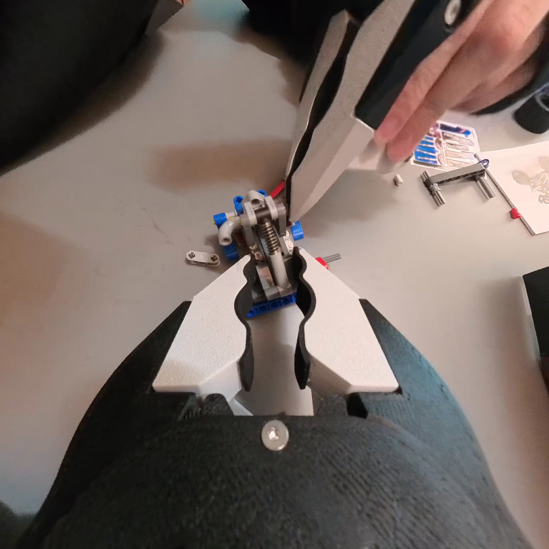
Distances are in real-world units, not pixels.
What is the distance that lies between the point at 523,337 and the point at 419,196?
14.4cm

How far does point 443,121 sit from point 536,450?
31.9 cm

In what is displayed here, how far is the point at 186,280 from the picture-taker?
16.7 centimetres

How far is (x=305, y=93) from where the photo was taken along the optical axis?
0.444 feet

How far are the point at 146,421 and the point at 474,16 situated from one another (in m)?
0.169

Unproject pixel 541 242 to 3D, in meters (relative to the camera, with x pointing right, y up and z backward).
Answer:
(0.256, 0.031, -0.220)

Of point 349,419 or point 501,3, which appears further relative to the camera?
point 501,3

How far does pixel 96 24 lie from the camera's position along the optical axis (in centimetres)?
18.2

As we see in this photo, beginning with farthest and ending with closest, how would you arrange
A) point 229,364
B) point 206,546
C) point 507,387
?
1. point 507,387
2. point 229,364
3. point 206,546

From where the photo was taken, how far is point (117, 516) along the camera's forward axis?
1.54 inches

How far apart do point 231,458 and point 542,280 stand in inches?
10.25

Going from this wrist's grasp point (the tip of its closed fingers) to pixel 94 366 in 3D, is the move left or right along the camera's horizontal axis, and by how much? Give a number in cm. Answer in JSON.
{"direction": "left", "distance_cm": 11.0}

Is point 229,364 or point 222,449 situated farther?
point 229,364

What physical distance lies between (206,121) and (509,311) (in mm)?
318

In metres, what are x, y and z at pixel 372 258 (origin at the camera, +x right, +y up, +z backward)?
(0.082, 0.013, -0.192)

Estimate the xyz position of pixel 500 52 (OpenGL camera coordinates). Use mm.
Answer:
(86, 84, -87)

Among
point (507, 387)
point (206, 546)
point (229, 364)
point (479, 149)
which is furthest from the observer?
point (479, 149)

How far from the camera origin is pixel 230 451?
0.155ft

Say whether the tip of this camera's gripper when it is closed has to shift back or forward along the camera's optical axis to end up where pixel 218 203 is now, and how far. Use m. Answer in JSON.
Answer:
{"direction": "forward", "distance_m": 0.041}

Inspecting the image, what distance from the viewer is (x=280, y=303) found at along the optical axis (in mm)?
154

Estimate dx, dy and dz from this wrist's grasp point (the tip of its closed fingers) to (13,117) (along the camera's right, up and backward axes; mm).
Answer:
(-194, 102, -19)

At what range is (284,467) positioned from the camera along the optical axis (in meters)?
0.045

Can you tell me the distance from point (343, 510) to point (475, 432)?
0.177 metres

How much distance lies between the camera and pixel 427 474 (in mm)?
44

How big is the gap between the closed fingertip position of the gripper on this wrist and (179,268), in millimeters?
73

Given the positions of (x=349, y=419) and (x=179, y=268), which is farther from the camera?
(x=179, y=268)

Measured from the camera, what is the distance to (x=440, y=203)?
22.0 centimetres
